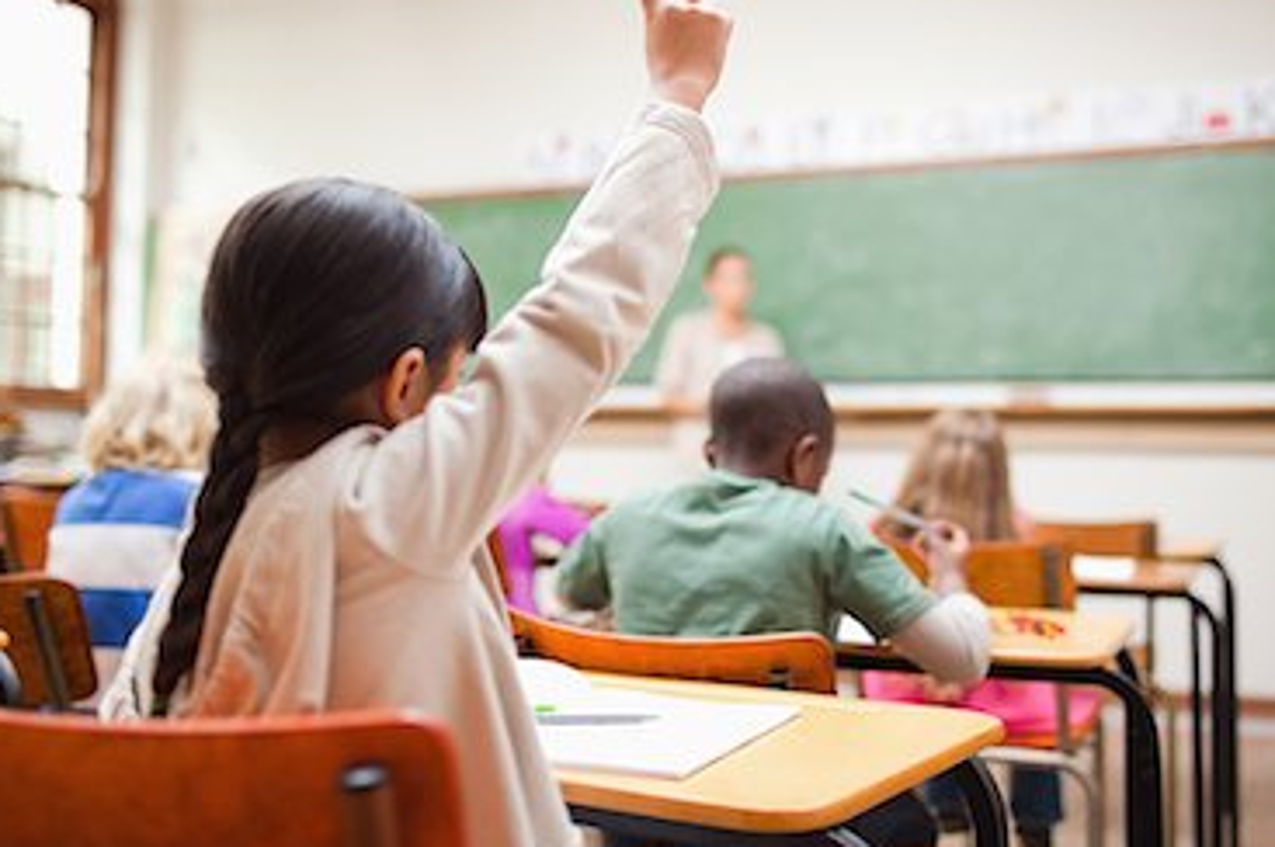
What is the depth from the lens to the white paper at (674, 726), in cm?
120.5
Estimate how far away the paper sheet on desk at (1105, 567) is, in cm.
299.0
